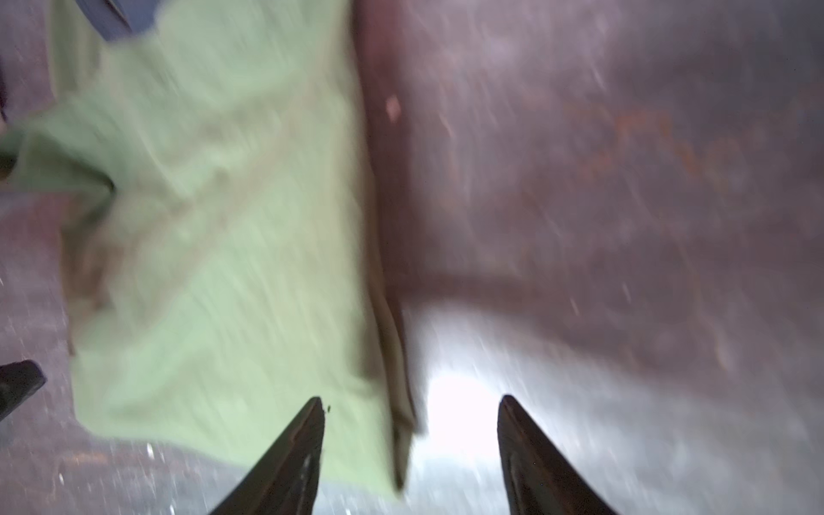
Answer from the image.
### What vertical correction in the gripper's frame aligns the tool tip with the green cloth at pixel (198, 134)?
0.072 m up

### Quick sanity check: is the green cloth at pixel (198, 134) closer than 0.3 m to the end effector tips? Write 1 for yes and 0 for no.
1

